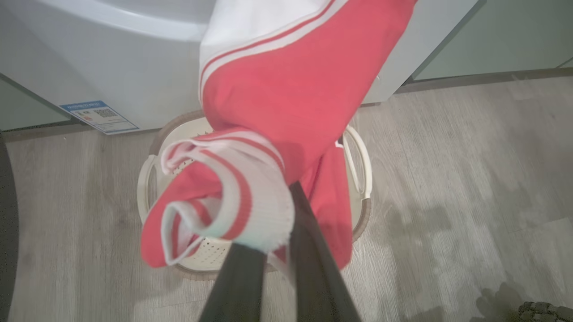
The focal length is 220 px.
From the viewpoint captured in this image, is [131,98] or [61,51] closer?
[61,51]

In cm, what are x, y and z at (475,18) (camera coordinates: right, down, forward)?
(29.1, -23.4, 31.9)

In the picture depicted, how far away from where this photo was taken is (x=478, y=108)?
571 millimetres

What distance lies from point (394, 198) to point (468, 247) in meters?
0.195

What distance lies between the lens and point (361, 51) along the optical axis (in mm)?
122

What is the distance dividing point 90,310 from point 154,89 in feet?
1.446

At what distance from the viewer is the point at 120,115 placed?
1.303ft

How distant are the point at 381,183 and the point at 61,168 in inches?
28.61

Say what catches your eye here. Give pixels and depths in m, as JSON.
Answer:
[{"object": "basket", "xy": [363, 197], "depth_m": 0.321}]

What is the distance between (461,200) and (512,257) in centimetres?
16.8

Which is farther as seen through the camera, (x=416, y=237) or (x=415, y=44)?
(x=416, y=237)

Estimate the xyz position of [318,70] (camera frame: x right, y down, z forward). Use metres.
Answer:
(0.017, -0.053, 0.116)

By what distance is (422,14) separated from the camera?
28.3 cm

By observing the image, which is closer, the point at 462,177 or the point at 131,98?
the point at 131,98

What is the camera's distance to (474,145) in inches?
21.28

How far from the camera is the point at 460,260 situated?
1.512 ft

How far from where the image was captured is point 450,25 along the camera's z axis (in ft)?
1.014

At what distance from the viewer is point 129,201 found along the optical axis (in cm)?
46.1
